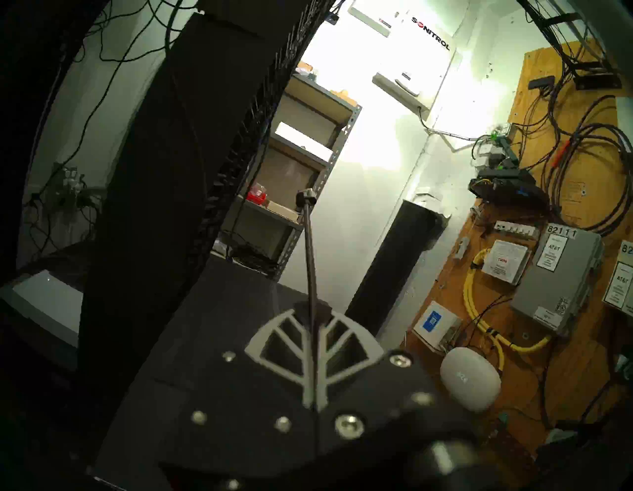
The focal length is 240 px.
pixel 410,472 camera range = 1.6 in
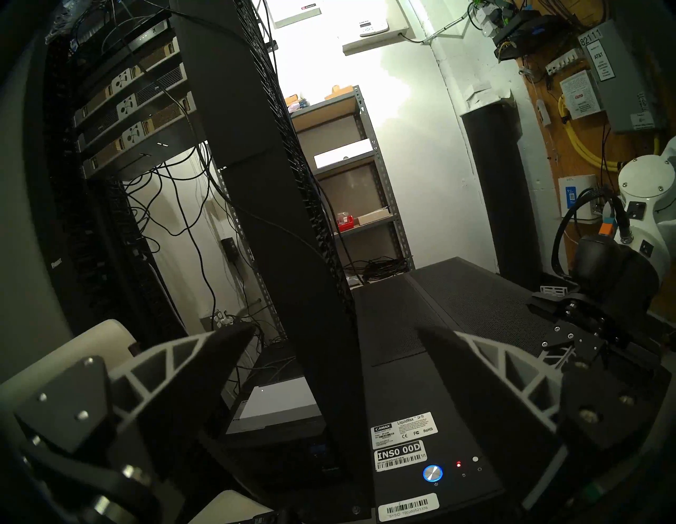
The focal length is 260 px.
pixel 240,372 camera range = 52.0 in
